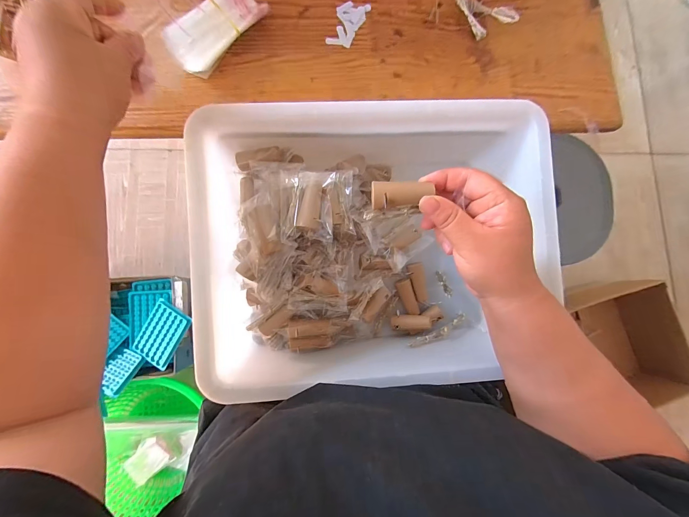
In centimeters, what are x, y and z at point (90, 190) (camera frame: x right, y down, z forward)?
(-18.6, -5.0, 21.9)

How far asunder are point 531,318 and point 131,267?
2.952ft

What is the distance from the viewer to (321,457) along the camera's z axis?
0.195 metres

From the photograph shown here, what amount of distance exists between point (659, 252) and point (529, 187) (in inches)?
38.51

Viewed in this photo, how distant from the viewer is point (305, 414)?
22.9 cm

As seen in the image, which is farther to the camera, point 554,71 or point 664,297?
point 664,297

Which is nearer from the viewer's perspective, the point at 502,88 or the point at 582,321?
the point at 502,88

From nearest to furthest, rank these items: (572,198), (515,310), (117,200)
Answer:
(515,310), (572,198), (117,200)

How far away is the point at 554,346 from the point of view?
9.42 inches

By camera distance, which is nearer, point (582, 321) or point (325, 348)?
point (325, 348)

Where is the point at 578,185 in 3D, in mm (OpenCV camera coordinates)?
(506, -158, 646)

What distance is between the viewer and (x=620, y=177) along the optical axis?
38.15 inches

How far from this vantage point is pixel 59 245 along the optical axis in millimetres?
201

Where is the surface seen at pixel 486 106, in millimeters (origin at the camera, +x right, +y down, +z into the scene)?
(150, -160, 314)

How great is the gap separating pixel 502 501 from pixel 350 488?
10.2 cm

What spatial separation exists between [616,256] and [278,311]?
105.9 cm

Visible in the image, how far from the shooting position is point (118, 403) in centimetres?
72.1

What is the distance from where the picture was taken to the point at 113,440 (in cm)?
71.6

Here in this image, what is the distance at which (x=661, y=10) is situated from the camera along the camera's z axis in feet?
3.190

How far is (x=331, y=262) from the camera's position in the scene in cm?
36.6

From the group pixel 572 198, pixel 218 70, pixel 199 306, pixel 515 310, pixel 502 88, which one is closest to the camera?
pixel 515 310

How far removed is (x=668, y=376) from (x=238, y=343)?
1.109m

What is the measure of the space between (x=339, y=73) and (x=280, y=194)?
155mm
